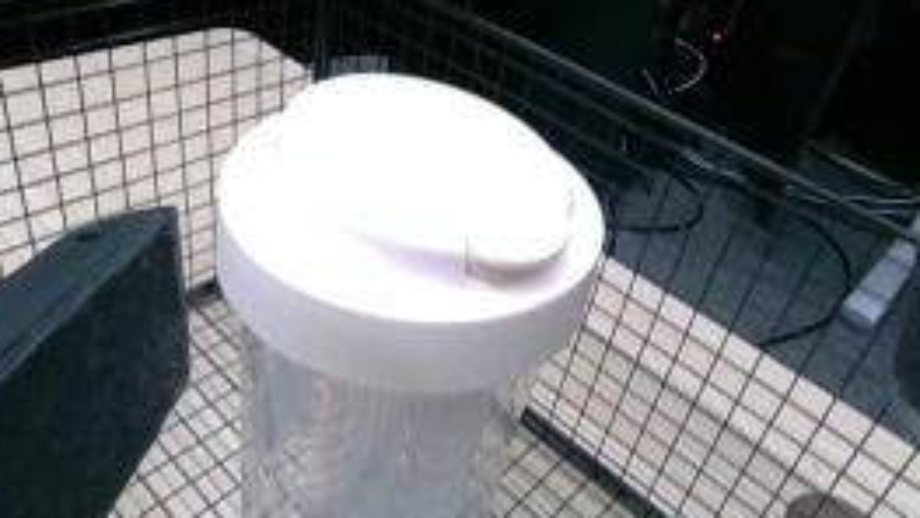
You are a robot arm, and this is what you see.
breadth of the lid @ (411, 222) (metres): 0.08
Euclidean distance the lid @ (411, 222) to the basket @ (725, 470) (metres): 0.26
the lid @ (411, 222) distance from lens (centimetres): 14
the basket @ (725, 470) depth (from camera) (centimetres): 34
